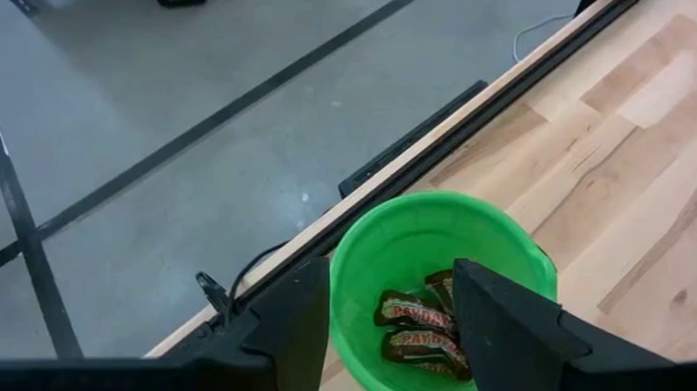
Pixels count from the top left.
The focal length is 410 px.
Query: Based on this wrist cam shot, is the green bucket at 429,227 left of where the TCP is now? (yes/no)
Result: no
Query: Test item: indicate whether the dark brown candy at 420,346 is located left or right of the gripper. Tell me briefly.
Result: I'm going with right.
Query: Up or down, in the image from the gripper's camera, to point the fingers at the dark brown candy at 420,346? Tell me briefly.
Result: Down, in the camera frame.
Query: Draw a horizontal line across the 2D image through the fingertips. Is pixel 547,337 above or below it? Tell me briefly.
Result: In the 2D image, pixel 547,337 is below the fingertips.
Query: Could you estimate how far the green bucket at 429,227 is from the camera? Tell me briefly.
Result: 36.2 cm, roughly.
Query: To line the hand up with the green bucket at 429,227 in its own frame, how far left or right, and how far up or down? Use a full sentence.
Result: The gripper should go 5.4 cm to the right and 8.7 cm down.
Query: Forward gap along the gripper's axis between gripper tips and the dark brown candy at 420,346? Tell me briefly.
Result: The dark brown candy at 420,346: 20.9 cm.
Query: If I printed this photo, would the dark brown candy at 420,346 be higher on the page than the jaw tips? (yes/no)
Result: No.
